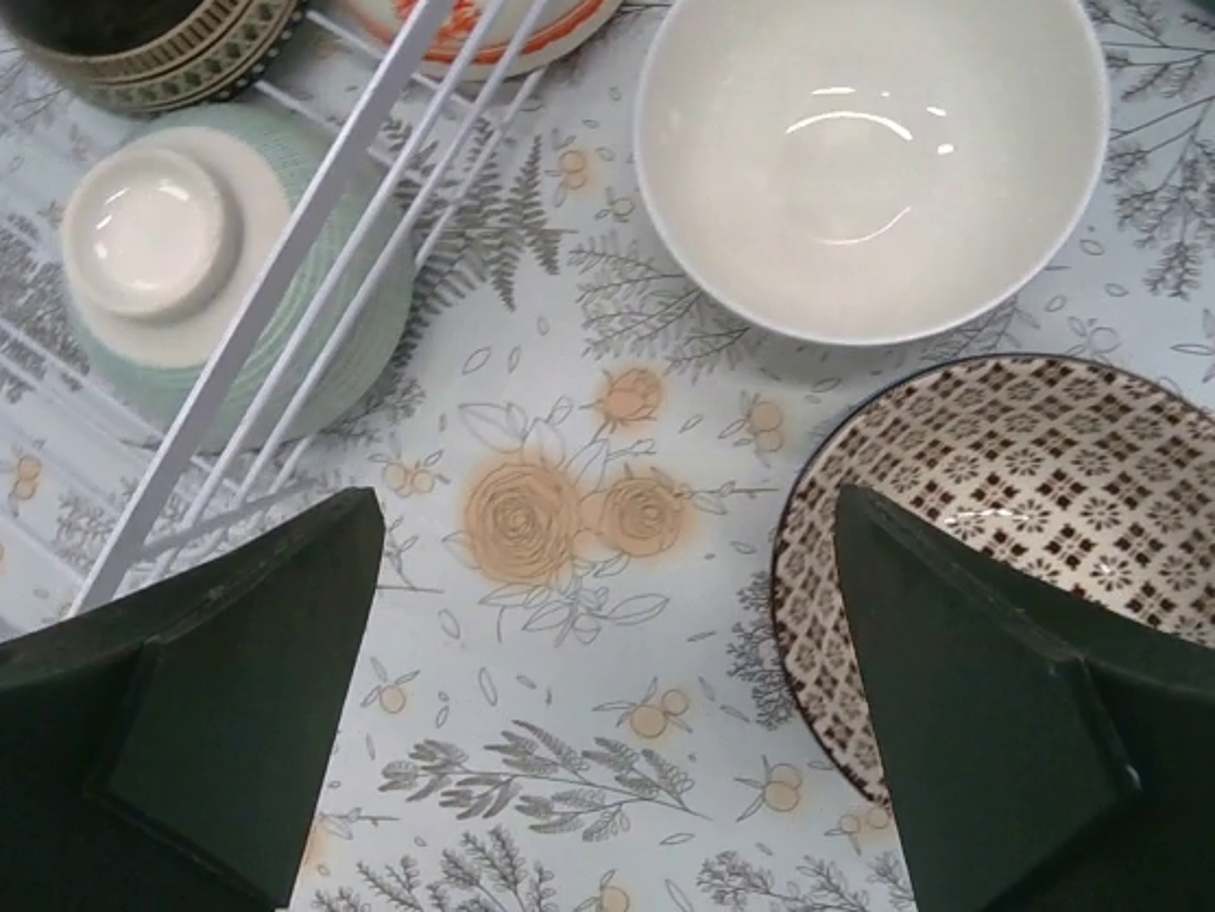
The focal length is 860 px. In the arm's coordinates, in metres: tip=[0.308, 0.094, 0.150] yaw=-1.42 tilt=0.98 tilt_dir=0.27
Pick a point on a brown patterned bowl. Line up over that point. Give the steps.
Brown patterned bowl: at (1072, 470)
Going straight down, the gripper lands at: (684, 494)
Gap right in the picture ~ 0.109 m
Gap up in the picture ~ 0.008 m
Picture right, in the arm's axes = (cos(yaw), sin(yaw)) = (cos(-1.42), sin(-1.42)) = (0.150, -0.989)
Picture up, in the arm's axes = (-sin(yaw), cos(yaw)) = (0.989, 0.150)
Move = gap right * picture right + gap up * picture up = 0.109 * (0.150, -0.989) + 0.008 * (0.989, 0.150) = (0.024, -0.107) m
Goal = tip + move = (0.308, 0.094) + (0.024, -0.107) = (0.332, -0.013) m
Length of the move = sqrt(0.024**2 + (-0.107)**2) = 0.110 m
Lined up before the move (within 0.02 m)? 0.110 >= 0.02, so no
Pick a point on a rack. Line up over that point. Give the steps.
Rack: at (145, 509)
Going straight down, the gripper lands at: (684, 494)
Gap right in the picture ~ -0.109 m
Gap up in the picture ~ -0.003 m
Picture right, in the arm's axes = (cos(yaw), sin(yaw)) = (cos(-1.42), sin(-1.42)) = (0.150, -0.989)
Picture up, in the arm's axes = (-sin(yaw), cos(yaw)) = (0.989, 0.150)
Move = gap right * picture right + gap up * picture up = -0.109 * (0.150, -0.989) + (-0.003) * (0.989, 0.150) = (-0.019, 0.107) m
Goal = tip + move = (0.308, 0.094) + (-0.019, 0.107) = (0.289, 0.201) m
Length of the move = sqrt((-0.019)**2 + 0.107**2) = 0.109 m
Lined up before the move (within 0.02 m)? 0.109 >= 0.02, so no
